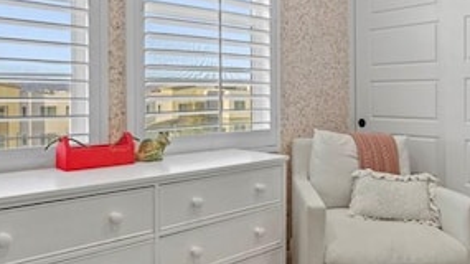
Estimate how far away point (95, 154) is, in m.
1.993
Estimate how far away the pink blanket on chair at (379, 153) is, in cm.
281.8
